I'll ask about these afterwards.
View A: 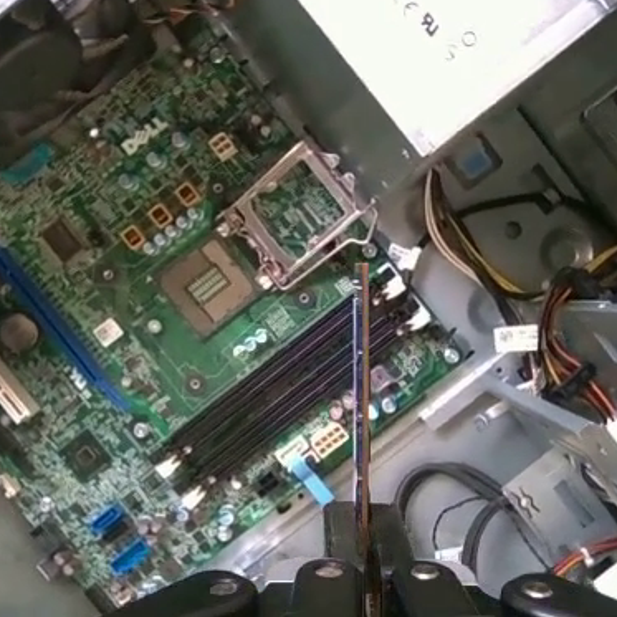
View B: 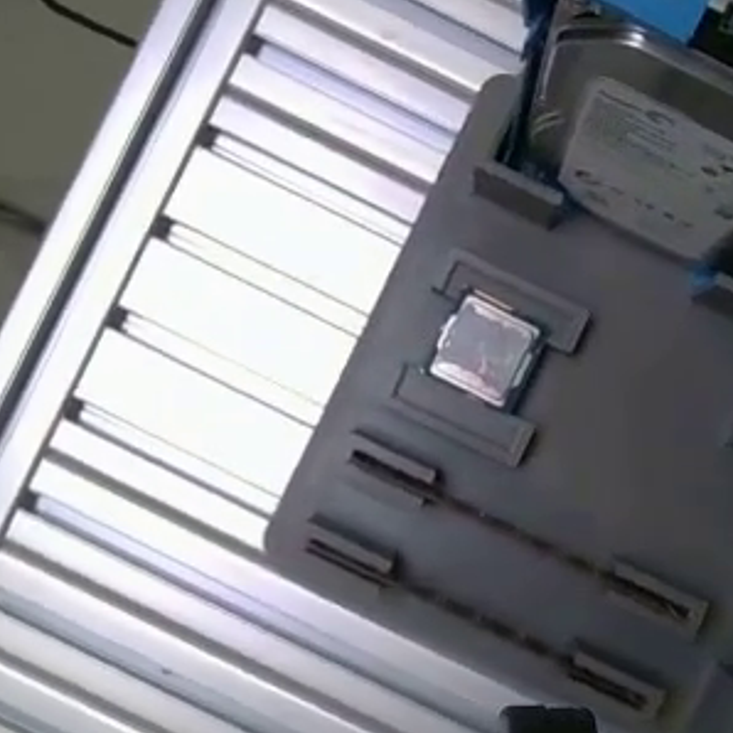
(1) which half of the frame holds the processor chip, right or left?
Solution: right
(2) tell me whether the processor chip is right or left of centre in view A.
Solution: left
